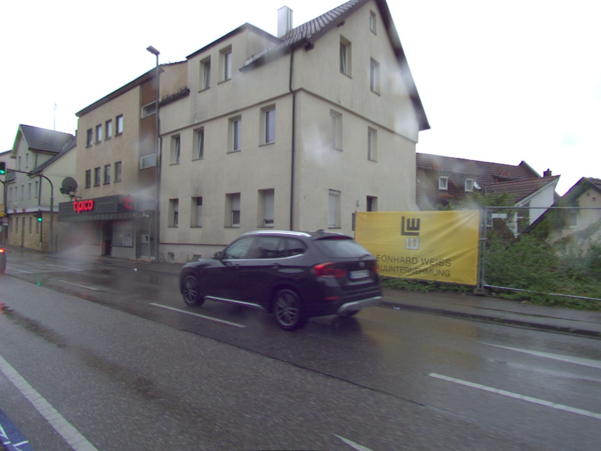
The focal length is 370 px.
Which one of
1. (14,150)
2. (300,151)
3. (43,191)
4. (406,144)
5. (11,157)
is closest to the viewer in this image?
(300,151)

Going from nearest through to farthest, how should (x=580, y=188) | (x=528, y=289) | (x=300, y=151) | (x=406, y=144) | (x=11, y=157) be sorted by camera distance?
(x=528, y=289)
(x=300, y=151)
(x=580, y=188)
(x=406, y=144)
(x=11, y=157)

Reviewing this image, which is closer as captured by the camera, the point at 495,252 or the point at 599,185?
the point at 495,252

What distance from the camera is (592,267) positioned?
8.79m

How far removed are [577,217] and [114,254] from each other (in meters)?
22.8

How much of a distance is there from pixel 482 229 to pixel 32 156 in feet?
120

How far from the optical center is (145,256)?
19.3 metres

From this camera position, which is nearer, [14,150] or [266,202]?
[266,202]

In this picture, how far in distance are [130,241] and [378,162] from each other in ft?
44.9

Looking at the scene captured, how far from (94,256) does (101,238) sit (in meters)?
1.45

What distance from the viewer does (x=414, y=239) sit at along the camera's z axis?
10.0 meters

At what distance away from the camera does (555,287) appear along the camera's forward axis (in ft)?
26.5

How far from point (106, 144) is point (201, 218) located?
11.1 meters

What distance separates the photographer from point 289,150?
41.4 feet

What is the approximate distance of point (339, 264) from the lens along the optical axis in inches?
201

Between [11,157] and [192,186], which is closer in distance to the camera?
[192,186]

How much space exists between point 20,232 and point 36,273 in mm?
25725

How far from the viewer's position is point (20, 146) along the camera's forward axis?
34790 mm

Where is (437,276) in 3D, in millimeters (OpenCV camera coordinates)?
(3416, 1243, 9474)

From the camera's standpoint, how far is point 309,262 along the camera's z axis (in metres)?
5.64

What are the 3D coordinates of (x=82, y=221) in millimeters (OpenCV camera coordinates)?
(-13060, -220, 22022)

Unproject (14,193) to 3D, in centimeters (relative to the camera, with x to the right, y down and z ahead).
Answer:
(-2816, -302, 3586)

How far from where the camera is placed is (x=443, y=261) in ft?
31.1
